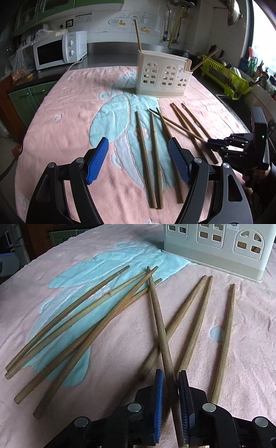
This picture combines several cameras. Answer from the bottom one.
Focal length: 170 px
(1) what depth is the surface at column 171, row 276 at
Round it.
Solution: Maybe 24 centimeters.
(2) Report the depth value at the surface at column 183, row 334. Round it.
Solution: I'd estimate 17 centimeters.
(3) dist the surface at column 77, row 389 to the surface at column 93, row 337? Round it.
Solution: They're about 6 centimeters apart.
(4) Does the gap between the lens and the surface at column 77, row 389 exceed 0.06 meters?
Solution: yes
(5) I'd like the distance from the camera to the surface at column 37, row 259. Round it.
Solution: It's 40 centimeters away.
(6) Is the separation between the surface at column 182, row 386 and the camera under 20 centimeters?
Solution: yes
